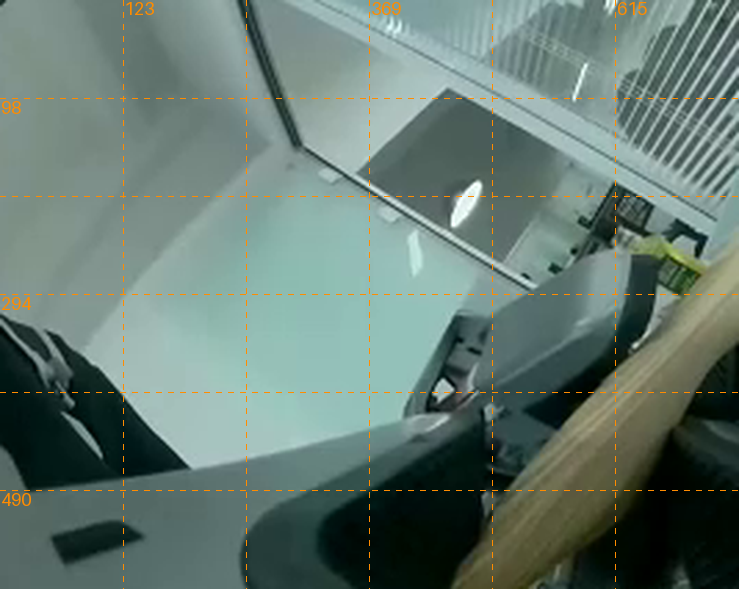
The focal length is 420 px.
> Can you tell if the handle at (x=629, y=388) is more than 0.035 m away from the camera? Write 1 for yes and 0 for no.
1
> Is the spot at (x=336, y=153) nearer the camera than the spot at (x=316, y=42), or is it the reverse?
The spot at (x=316, y=42)
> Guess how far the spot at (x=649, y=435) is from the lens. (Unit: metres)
0.09 m
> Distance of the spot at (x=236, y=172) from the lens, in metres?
2.02 m
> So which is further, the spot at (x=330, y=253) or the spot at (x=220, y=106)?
The spot at (x=220, y=106)
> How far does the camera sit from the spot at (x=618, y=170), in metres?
0.69 m
